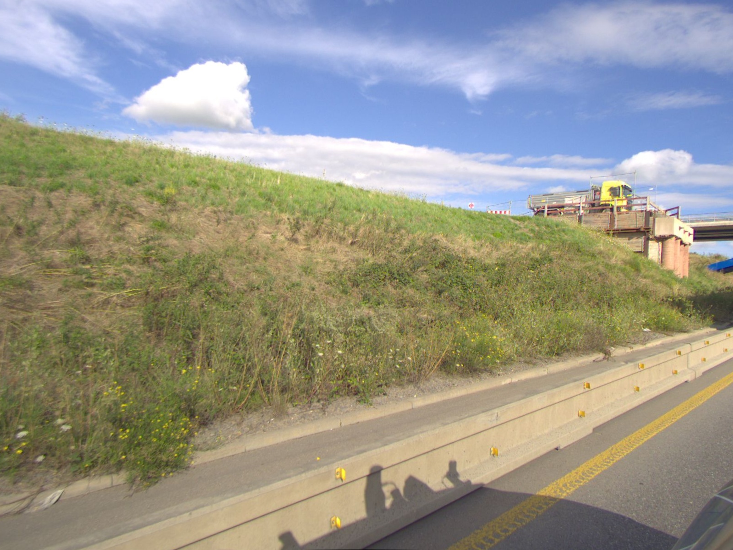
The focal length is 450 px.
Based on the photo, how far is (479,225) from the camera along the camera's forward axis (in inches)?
1039

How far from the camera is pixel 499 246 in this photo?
21.2 metres

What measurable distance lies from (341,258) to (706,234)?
204 feet

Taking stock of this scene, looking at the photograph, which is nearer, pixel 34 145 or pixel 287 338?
pixel 287 338

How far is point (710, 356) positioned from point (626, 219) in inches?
1253

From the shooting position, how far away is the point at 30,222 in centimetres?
897

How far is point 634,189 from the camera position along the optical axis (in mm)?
35401

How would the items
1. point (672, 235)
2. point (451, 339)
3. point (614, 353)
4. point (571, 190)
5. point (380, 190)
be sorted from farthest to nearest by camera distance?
point (571, 190)
point (672, 235)
point (380, 190)
point (614, 353)
point (451, 339)

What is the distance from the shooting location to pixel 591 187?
3902 cm

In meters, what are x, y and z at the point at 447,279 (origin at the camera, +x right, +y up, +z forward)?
(2.08, -0.10, 11.72)

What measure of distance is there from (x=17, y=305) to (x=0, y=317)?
323mm

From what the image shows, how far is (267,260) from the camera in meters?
11.8

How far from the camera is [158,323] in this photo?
270 inches

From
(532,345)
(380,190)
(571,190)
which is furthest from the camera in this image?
(571,190)

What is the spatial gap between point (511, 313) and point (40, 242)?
916cm

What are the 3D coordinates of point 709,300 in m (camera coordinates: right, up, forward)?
(13.40, -0.95, 17.87)

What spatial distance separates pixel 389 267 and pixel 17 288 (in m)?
8.15

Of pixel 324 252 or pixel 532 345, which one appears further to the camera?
pixel 324 252

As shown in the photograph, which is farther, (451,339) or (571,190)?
(571,190)

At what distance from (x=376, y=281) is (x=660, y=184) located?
1472 inches

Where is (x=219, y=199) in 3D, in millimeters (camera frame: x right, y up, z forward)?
(-4754, 2362, 14641)

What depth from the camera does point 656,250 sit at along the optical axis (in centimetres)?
3385

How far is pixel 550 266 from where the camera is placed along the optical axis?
17155mm
